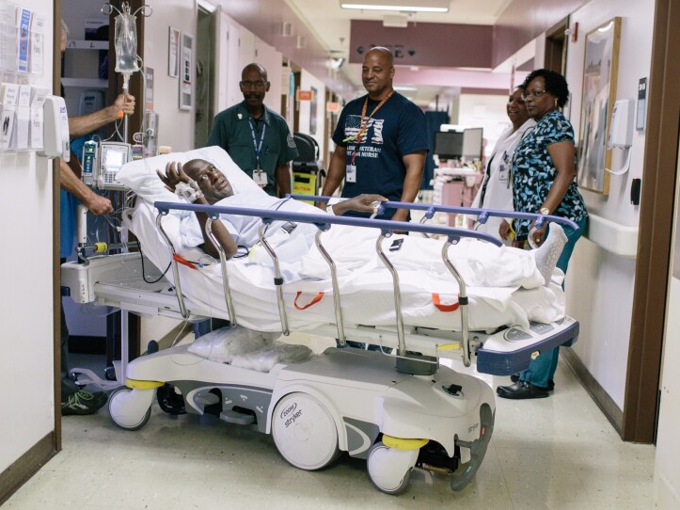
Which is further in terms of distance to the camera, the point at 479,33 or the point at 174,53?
the point at 479,33

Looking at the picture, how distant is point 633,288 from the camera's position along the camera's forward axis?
12.1ft

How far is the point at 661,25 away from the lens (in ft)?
11.3

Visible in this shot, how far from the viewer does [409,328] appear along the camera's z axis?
9.49ft

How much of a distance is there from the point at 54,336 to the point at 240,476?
0.87 m

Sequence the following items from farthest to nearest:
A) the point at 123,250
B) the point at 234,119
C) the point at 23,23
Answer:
1. the point at 234,119
2. the point at 123,250
3. the point at 23,23

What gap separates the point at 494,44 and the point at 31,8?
967 cm

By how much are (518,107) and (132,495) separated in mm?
3388

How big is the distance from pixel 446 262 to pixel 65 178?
1.64 metres

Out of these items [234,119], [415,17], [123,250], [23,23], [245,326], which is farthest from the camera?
[415,17]

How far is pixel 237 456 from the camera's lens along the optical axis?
3.28 meters

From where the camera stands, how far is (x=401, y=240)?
3.15m

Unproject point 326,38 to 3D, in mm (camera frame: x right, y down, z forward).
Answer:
(-241, -3954, 15343)

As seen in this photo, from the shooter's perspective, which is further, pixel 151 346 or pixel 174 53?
pixel 174 53

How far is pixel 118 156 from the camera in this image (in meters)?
3.57

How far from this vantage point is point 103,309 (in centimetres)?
430

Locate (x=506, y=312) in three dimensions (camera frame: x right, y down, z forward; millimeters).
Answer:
(545, 189, 2772)

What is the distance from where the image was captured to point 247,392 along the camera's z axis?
3284mm

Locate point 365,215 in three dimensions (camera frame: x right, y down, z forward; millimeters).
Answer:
(128, -202, 4247)

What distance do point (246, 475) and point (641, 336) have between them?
5.76ft

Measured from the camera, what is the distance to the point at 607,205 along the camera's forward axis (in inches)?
169

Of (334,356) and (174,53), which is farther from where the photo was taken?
(174,53)

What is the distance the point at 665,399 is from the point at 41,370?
2.10 meters
